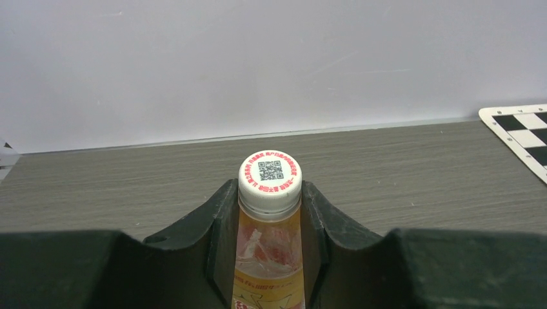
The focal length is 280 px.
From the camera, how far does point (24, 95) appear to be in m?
0.380

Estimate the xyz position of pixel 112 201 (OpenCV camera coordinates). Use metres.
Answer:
(-0.214, 0.062, 0.368)

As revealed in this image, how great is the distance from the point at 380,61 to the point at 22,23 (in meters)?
0.451

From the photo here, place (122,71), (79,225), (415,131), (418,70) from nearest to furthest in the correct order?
(79,225) → (122,71) → (418,70) → (415,131)

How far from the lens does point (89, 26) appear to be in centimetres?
32.7

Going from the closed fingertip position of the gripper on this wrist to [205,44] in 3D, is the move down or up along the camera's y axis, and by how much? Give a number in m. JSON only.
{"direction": "up", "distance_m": 0.161}

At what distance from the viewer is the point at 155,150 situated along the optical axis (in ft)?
1.414

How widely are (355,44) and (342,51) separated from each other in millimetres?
19

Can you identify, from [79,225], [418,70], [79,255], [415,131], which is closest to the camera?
[79,255]

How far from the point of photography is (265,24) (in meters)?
0.345

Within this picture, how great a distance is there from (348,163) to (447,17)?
232 mm

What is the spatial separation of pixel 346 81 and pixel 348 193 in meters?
0.168

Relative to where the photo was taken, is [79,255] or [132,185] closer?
[79,255]

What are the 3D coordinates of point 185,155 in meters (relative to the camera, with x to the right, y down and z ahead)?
(-0.134, 0.001, 0.423)

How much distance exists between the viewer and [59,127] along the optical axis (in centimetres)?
42.2

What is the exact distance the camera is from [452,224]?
32.8 centimetres

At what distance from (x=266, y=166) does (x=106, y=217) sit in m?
0.310

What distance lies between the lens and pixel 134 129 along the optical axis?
44.0 cm

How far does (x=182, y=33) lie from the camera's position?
1.124 feet

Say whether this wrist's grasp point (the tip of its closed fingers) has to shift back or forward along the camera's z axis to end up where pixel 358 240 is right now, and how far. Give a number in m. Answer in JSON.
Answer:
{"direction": "back", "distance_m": 0.076}

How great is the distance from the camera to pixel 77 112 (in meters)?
0.408

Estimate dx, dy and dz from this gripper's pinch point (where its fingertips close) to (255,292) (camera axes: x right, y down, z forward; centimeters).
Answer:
(-0.8, 6.3, 1.5)

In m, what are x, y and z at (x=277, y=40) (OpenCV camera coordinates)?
(0.005, -0.149, 0.361)

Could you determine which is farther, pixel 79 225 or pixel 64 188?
pixel 64 188

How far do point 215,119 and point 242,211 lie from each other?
1.063 feet

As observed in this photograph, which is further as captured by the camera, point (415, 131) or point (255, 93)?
point (415, 131)

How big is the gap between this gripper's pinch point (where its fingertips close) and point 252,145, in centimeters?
28.7
